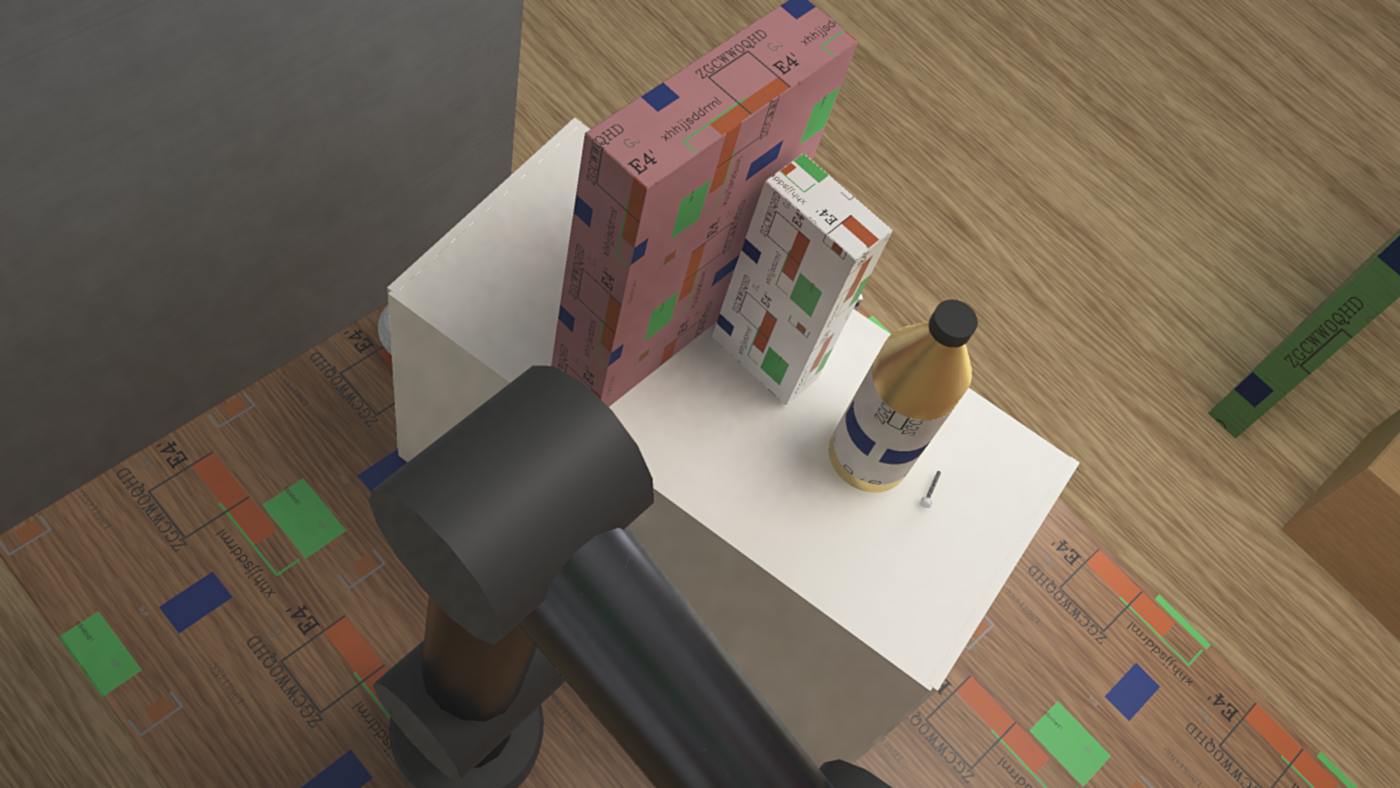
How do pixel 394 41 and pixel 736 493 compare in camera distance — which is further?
pixel 394 41

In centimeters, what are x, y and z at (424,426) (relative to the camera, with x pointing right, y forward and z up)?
(-25.2, 119.1, -3.0)

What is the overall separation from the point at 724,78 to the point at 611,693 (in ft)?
1.268

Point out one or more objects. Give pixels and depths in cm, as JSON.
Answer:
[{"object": "box", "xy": [798, 277], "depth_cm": 93.1}]

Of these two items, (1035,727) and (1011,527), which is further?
(1035,727)

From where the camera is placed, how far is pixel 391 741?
1122 millimetres

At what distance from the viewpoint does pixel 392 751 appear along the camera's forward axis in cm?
112.0

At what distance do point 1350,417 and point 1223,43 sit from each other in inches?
34.98

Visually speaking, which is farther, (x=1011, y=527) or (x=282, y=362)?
(x=282, y=362)

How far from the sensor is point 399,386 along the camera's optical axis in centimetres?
116.0

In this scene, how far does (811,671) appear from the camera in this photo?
105.5 cm

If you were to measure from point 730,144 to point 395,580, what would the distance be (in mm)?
609

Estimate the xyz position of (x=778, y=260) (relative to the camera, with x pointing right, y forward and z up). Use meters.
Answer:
(0.056, 0.936, 0.096)

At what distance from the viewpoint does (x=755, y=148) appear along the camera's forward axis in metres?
0.855

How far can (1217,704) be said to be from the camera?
1.309 m

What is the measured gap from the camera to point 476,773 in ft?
3.672

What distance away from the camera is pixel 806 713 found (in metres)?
1.122

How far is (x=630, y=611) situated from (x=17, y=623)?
4.587ft
